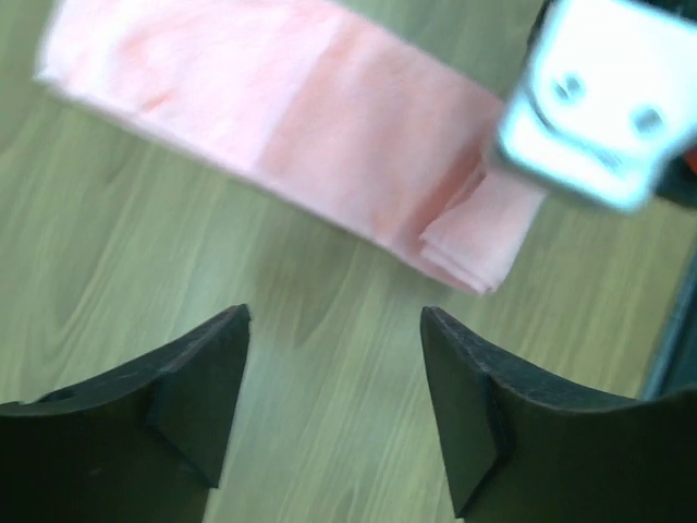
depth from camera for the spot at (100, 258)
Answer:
26.5 centimetres.
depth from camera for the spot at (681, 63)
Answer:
9.3 centimetres.
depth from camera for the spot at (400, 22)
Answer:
28.0 centimetres.
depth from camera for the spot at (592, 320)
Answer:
30.2 centimetres.
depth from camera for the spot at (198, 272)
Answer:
27.2 centimetres.
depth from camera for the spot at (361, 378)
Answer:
28.6 centimetres.
